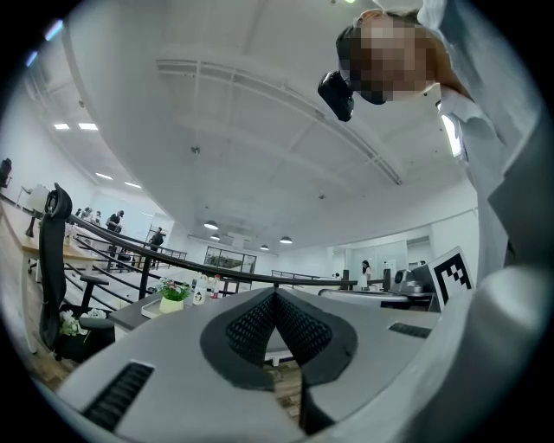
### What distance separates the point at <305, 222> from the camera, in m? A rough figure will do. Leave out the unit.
5.7

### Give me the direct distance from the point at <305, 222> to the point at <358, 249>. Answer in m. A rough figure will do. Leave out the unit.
2.7

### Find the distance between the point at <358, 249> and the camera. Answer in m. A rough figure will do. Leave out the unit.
5.3

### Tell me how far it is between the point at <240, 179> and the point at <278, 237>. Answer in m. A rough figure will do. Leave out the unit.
3.9

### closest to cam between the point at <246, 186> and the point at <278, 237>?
point at <246, 186>

